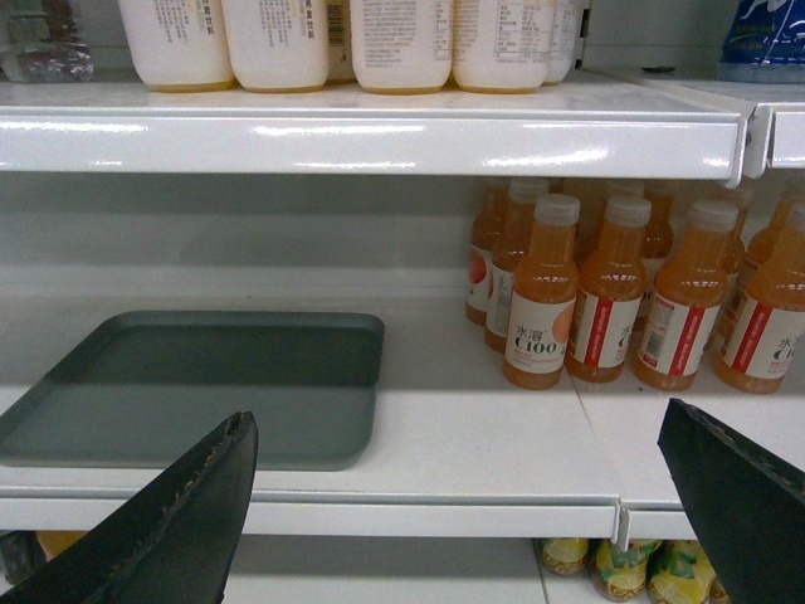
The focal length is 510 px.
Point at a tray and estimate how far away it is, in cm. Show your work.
Location: (77, 412)
Endpoints: (33, 387), (375, 392)
Size in the image = sqrt((375 - 33)^2 + (392 - 387)^2) = 342 px
Real size ≈ 34.9 cm
Distance = focal length * real size / size in the image = 510 * 34.9 / 342 = 52.0 cm
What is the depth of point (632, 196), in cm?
47.6
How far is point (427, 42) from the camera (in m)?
0.299
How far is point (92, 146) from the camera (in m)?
0.246
